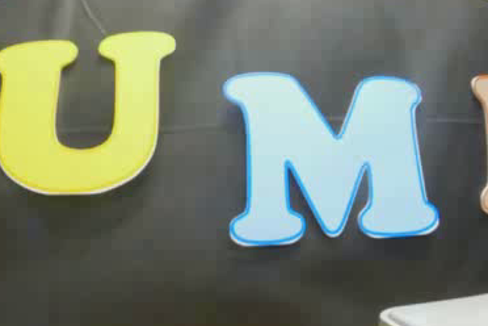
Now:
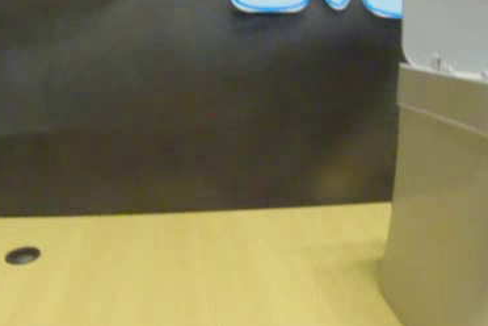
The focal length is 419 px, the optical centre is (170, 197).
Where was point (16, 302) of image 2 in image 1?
out of view
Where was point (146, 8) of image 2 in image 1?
[149, 233]
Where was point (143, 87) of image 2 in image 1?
[142, 308]
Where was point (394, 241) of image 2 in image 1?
out of view
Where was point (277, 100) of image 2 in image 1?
[269, 323]
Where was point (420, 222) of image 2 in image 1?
out of view
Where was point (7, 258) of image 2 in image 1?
out of view
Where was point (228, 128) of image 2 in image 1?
out of view
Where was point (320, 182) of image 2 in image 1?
out of view
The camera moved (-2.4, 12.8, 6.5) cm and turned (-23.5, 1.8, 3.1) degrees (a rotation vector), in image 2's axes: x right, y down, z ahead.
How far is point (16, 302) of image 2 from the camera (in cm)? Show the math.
Match in image 1: out of view, so can't triangulate
Depth ≈ 49.4 cm
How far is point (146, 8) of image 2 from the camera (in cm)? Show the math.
Match in image 1: (149, 233)
Lens distortion: too large to triangulate
Depth ≈ 61.7 cm
